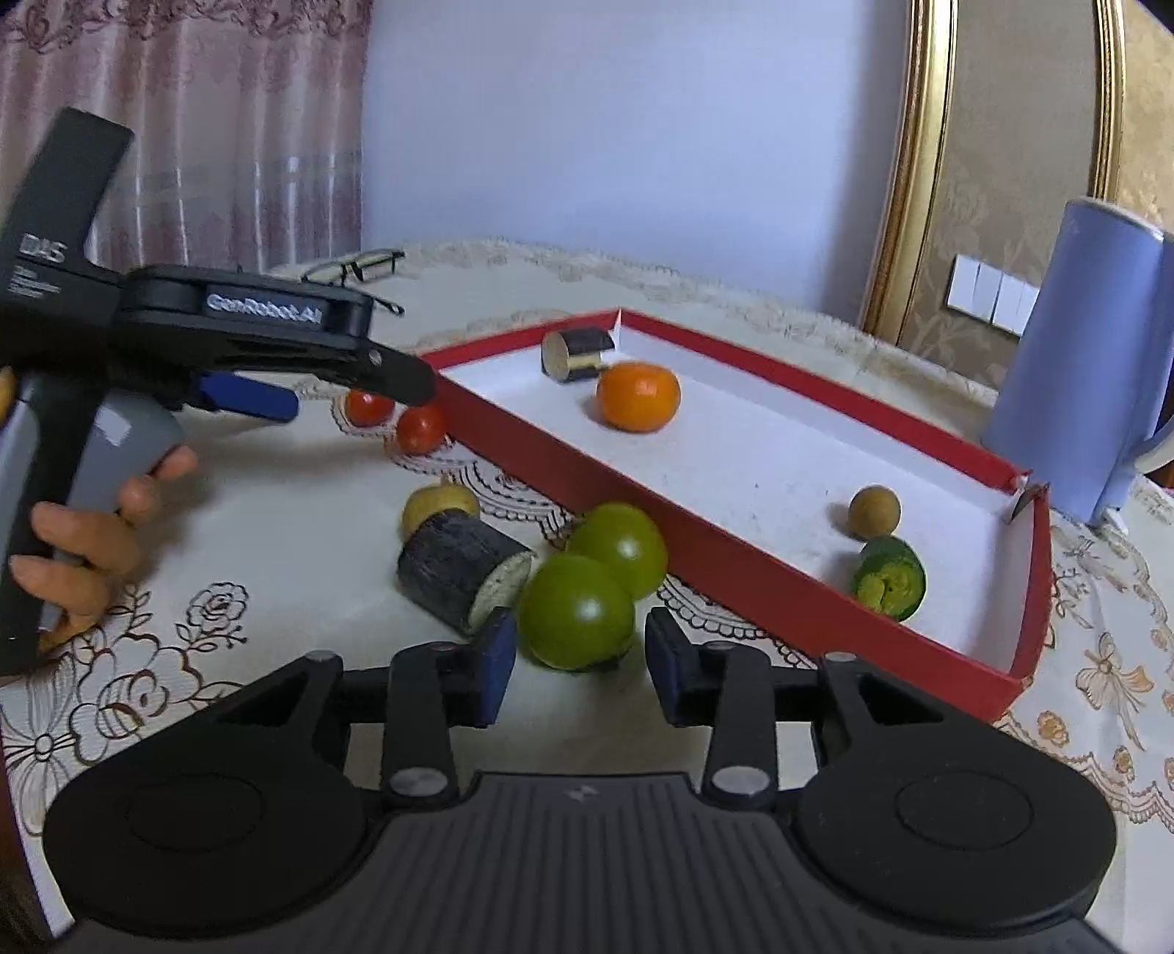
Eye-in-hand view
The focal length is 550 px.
How wide must the gripper open to fit around the green fruit at x=577, y=617 (meters)? Roughly is fine. Digits only.
0.03
Which is the far one, the small red fruit at x=422, y=428 or the green fruit at x=577, y=617?
small red fruit
